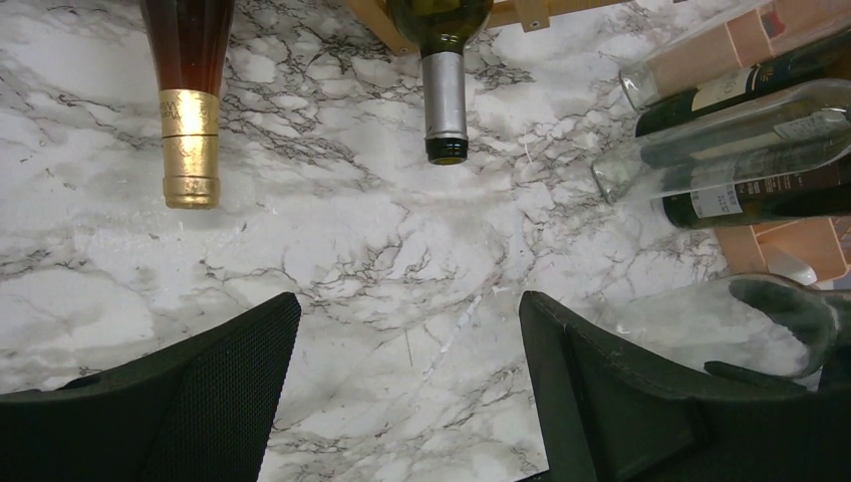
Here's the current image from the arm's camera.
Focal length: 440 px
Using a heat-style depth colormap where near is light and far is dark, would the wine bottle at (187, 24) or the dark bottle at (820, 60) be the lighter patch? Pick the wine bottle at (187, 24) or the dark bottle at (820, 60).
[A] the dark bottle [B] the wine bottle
B

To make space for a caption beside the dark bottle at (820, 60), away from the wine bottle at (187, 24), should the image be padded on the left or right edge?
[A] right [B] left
A

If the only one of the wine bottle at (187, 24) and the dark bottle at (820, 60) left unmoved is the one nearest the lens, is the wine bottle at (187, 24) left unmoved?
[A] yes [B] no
A

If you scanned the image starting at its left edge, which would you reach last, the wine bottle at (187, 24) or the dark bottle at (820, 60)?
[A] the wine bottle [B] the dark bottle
B

